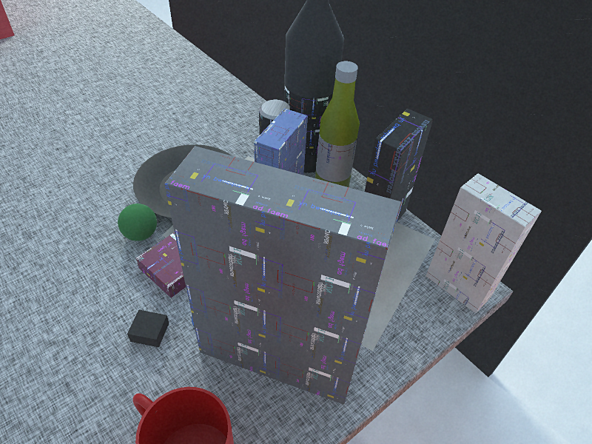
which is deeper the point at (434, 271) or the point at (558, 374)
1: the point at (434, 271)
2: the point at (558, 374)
2: the point at (558, 374)
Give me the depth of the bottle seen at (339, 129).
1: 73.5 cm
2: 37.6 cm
1: 73.5 cm
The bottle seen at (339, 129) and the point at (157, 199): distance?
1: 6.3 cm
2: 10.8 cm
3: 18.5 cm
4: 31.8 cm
4: 31.8 cm
